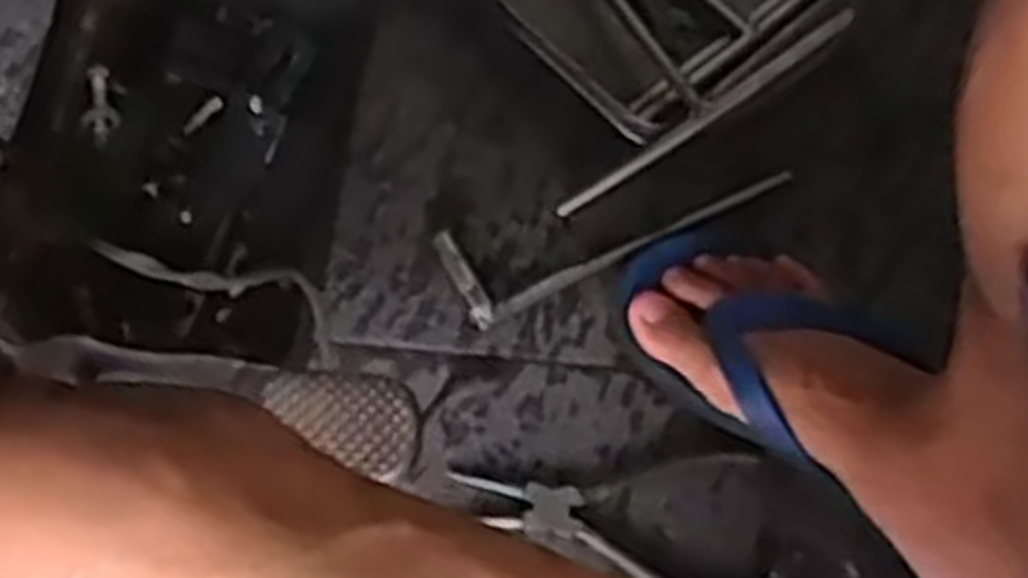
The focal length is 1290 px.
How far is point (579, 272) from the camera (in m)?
0.74
